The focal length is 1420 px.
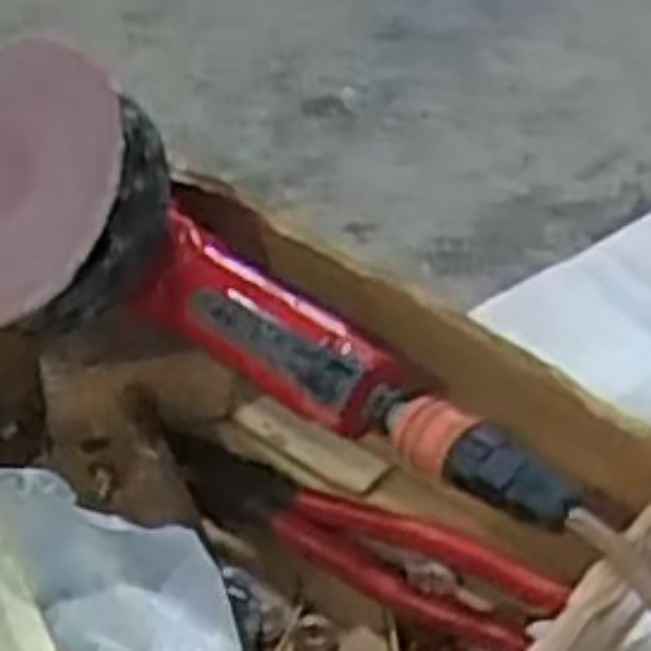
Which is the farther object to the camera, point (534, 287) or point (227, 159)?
point (227, 159)

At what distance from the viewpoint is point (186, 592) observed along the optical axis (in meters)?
0.477

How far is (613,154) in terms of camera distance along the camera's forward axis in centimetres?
185.6

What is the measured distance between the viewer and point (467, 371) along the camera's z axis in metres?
0.573

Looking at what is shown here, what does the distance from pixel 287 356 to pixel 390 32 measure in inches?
60.65

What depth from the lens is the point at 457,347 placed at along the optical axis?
577mm

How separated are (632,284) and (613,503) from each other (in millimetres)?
471

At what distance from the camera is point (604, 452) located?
1.767 feet

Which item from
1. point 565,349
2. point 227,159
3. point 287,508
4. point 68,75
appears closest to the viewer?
point 68,75

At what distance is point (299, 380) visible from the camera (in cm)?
55.3

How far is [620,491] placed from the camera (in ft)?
1.761

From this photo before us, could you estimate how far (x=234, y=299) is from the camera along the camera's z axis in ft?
1.893

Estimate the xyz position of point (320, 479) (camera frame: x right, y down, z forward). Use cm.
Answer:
(-0.2, 7.0, 64.5)

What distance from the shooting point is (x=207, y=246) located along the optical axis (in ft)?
1.935

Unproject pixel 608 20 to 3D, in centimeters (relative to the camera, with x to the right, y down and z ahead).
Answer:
(38.6, -41.5, 199.3)

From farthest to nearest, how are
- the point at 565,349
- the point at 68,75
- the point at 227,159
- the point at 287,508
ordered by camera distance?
1. the point at 227,159
2. the point at 565,349
3. the point at 287,508
4. the point at 68,75

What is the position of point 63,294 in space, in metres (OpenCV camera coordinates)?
(-0.100, -0.012, 0.541)

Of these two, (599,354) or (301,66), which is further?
(301,66)

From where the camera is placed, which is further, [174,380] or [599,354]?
[599,354]

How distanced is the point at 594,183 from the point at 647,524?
4.511 ft

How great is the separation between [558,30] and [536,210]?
0.322 metres

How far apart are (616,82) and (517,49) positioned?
14.0cm

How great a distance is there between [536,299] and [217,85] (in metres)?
1.070
